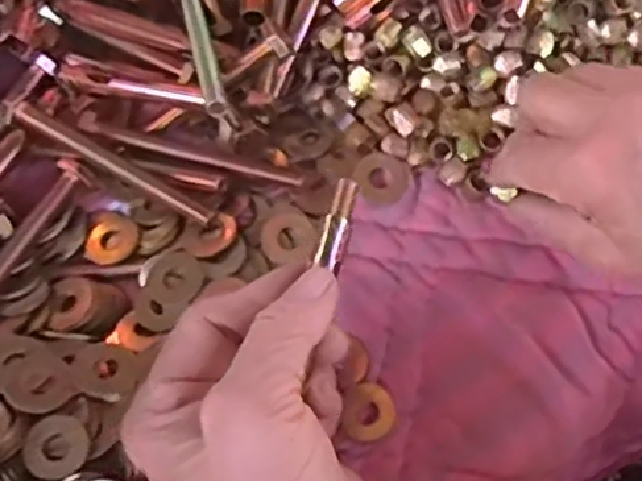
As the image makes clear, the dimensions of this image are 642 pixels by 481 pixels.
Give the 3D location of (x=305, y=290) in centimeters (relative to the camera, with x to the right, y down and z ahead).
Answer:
(-0.4, 1.7, 26.4)

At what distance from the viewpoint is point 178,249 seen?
0.37 metres

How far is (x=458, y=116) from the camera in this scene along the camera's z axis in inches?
14.18

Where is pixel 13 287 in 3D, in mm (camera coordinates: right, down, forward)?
(-129, 21, 373)

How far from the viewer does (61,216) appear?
39.1 cm

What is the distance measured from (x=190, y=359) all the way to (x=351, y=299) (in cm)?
9.9

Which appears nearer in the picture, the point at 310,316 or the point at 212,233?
the point at 310,316

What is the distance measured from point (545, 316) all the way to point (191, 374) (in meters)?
0.15

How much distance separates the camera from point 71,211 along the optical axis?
39.3 centimetres

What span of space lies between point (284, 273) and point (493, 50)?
6.18 inches

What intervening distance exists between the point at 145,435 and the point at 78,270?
0.14 m

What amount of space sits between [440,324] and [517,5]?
0.14 m

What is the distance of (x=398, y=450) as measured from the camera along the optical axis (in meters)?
0.32

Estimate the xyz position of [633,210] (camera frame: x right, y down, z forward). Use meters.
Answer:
(0.113, -0.011, 0.270)

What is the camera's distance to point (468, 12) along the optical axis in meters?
0.36

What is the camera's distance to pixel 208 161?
0.38 m

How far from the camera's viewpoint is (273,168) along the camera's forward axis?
1.243 feet

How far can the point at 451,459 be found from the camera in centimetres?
31.9
